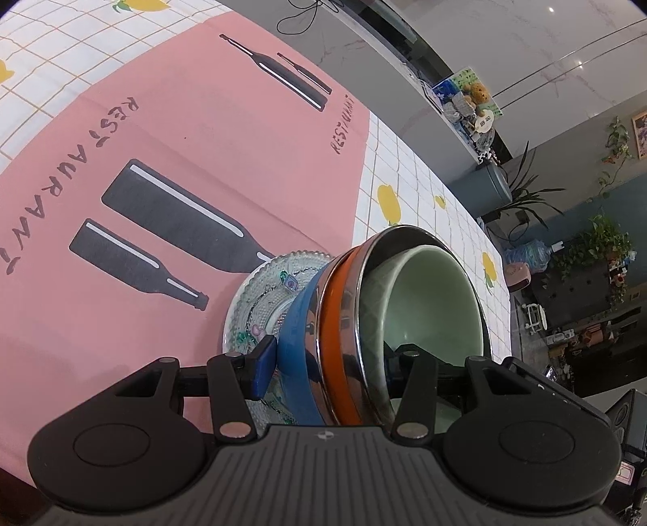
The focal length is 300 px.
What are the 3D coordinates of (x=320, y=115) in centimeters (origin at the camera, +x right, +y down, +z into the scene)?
(-0.4, -19.2, 34.0)

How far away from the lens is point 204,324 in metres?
0.175

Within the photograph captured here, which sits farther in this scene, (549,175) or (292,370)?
(549,175)

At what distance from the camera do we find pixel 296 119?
0.305 metres

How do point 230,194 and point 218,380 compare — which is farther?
point 230,194

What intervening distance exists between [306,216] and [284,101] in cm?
15.3

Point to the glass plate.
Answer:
(263,291)

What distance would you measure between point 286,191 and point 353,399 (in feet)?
0.662

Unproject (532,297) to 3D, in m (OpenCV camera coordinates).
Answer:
(1.907, 0.247, 2.289)

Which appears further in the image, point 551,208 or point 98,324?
point 551,208

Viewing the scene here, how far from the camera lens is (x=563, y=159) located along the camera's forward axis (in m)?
1.450

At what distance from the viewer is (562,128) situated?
50.52 inches

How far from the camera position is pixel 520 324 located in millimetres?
2042

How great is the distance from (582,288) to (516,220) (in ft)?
3.551

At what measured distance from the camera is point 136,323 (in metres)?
0.147

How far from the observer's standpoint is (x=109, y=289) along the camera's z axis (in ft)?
0.462

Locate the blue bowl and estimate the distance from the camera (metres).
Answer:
(297, 344), 0.122 metres

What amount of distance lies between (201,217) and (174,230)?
23 mm

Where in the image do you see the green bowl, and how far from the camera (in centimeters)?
(433,300), 16.9 centimeters

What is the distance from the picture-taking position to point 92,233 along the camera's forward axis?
5.55 inches
